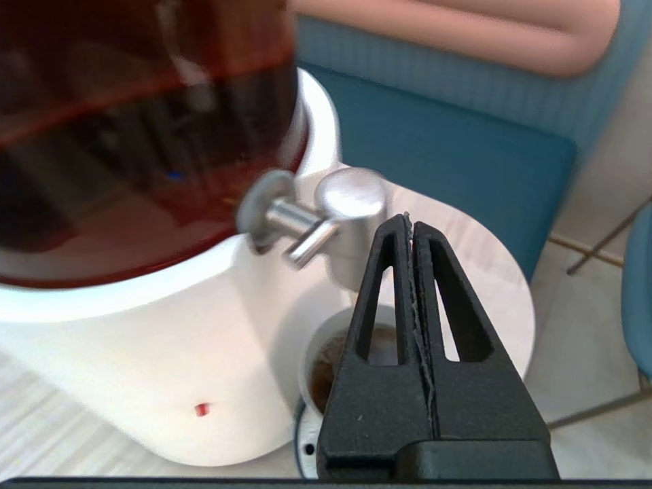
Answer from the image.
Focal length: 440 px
<question>Find the distance between the dispenser tap at <346, 203> and the camera. Report lengths in inches.</question>
<answer>around 6.6 inches</answer>
<question>Find the cup and give the pixel.</question>
<answer><320, 363></answer>
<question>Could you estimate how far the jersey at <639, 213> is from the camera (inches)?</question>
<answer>not in the image</answer>
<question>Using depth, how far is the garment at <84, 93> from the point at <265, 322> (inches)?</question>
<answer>not in frame</answer>
<question>Looking at this photo, what's the depth of the point at <248, 223> (inches)?</question>
<answer>around 7.9 inches</answer>
